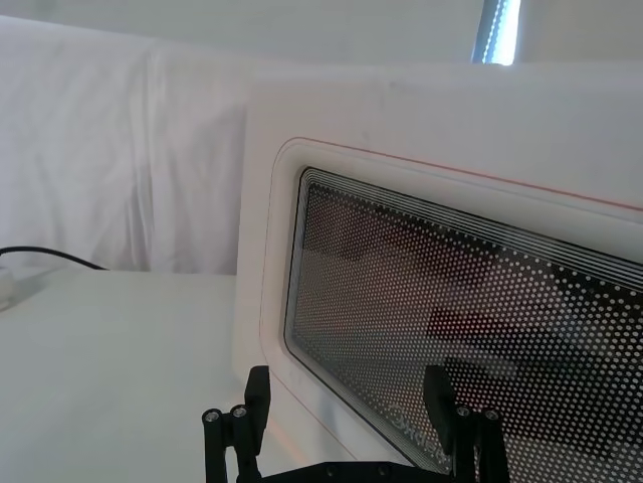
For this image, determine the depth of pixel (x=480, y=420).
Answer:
Approx. 146 millimeters.
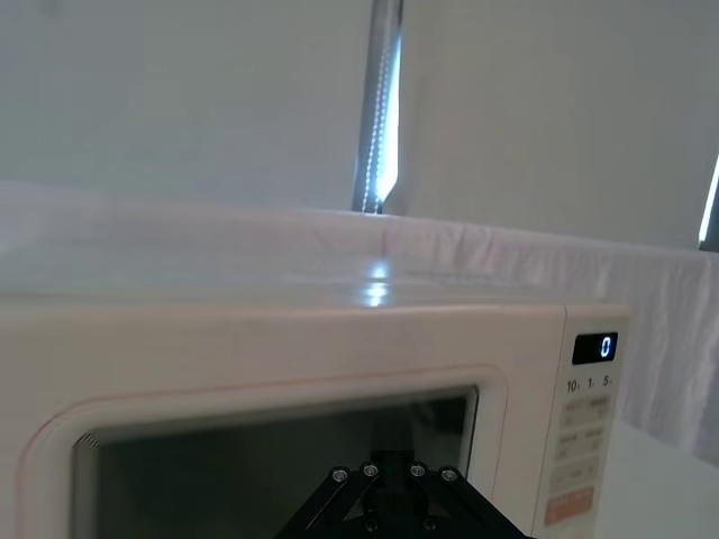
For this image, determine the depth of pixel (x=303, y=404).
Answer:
Approx. 228 millimeters.
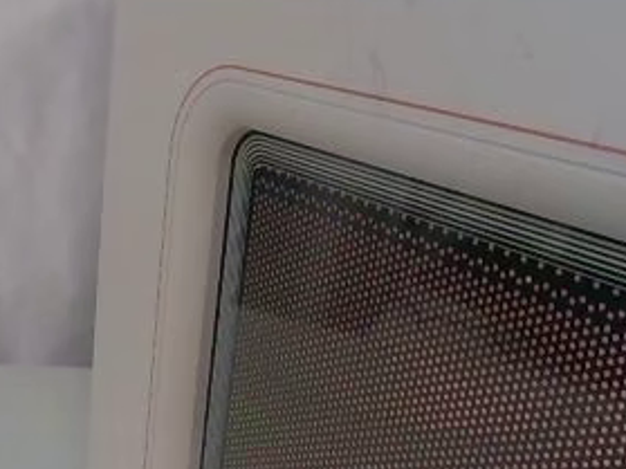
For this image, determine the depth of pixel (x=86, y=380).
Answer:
Approx. 538 millimeters.
